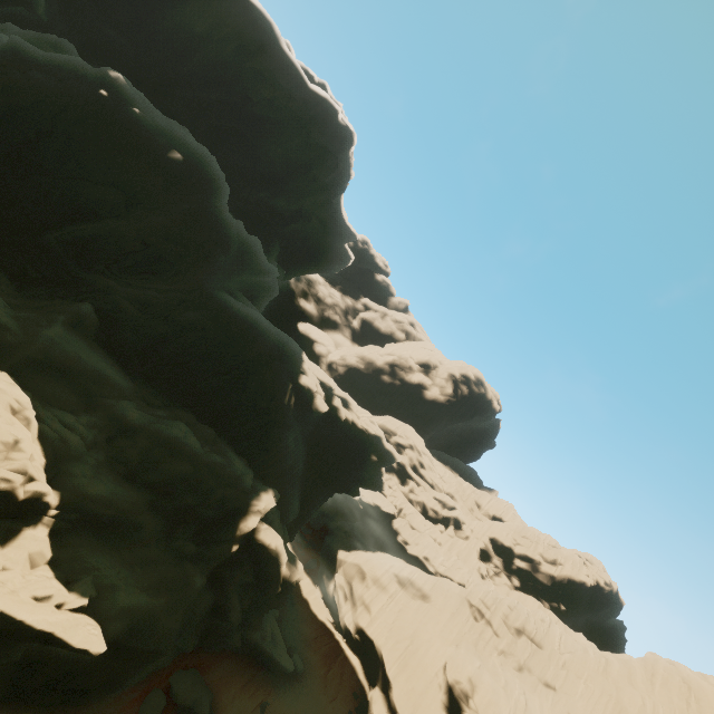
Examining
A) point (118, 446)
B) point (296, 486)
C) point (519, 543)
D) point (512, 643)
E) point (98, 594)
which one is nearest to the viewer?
point (98, 594)

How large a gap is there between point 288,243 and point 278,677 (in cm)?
5037

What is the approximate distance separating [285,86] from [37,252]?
103 ft

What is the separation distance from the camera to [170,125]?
2339cm

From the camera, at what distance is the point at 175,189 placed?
914 inches

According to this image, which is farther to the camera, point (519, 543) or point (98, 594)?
point (519, 543)

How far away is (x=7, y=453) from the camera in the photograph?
11406mm

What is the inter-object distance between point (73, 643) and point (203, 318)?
19.2m

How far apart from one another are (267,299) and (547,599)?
54162 mm

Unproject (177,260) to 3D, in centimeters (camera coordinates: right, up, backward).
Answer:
(-1221, 658, -2434)

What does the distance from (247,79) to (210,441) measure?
118ft

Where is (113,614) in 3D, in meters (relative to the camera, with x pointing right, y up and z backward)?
(-9.27, -9.77, -13.57)

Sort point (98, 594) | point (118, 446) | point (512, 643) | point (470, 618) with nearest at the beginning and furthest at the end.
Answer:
1. point (98, 594)
2. point (118, 446)
3. point (512, 643)
4. point (470, 618)

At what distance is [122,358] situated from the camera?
76.2 feet

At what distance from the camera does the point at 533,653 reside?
111 feet

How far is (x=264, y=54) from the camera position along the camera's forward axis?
3619 centimetres

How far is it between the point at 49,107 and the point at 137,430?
1734 cm

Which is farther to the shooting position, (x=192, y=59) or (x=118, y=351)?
(x=192, y=59)

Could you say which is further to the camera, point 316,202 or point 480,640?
point 316,202

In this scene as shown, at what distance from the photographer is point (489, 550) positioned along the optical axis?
51438 millimetres

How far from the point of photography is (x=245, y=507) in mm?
22500

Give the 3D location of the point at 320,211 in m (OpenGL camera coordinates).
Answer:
(-5.32, 21.35, -52.34)

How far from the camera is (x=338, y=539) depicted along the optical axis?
161 ft
